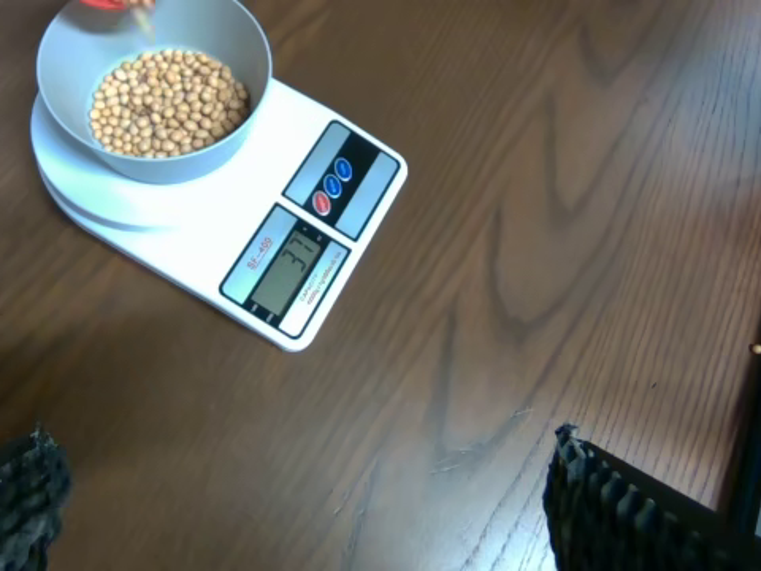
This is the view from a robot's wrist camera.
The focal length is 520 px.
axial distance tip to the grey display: 8.4 in.
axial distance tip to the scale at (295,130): 10.8 in.
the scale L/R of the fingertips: Left.
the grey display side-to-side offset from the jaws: Left 0.4 in.
